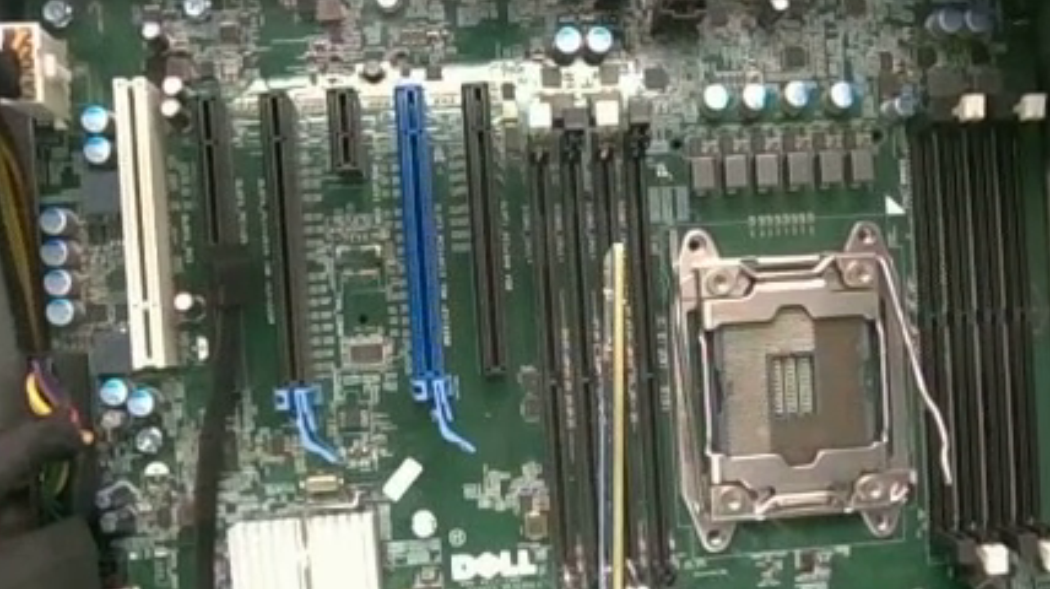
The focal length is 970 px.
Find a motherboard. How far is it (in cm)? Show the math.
Location: (430, 141)
Opposite edges: (96, 387), (1045, 319)
Span in the image = sqrt((1045 - 96)^2 + (387 - 319)^2) = 951 px
Real span ≈ 30.4 cm
Distance = focal length * real span / span in the image = 970 * 30.4 / 951 = 31.0 cm
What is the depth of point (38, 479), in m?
0.267
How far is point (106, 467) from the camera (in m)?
0.297
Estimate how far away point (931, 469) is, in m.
0.316
